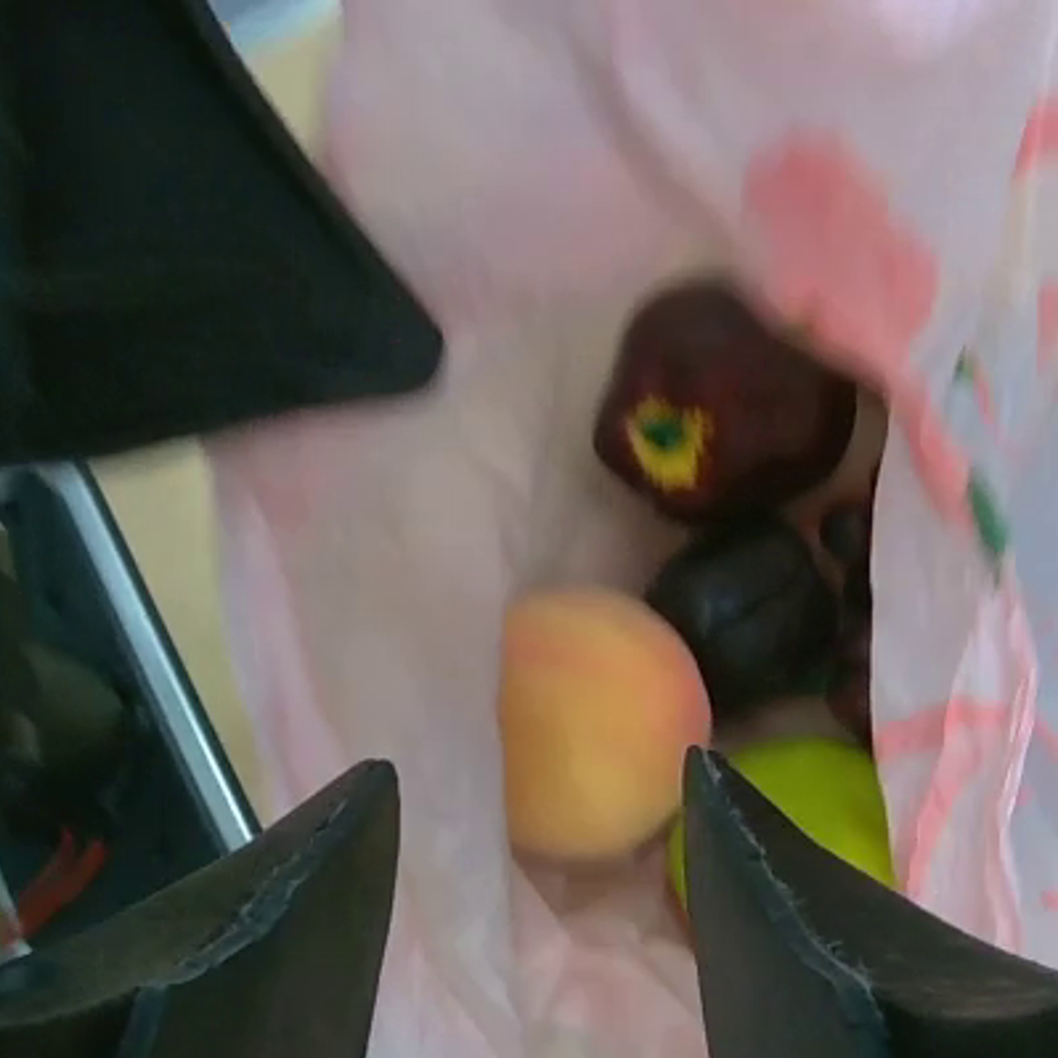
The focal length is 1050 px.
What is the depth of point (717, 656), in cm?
30.6
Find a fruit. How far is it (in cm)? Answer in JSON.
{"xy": [820, 780], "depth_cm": 28.8}
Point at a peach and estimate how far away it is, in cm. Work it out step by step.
Position in the image: (603, 690)
Opposite edges: (604, 592), (604, 857)
Span in the image = 857 − 592 = 265 px
True span ≈ 7.1 cm
Distance = focal length × true span ÷ span in the image = 1050 × 7.1 ÷ 265 = 28.1 cm
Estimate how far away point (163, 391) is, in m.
0.145
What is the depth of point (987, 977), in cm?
7.2
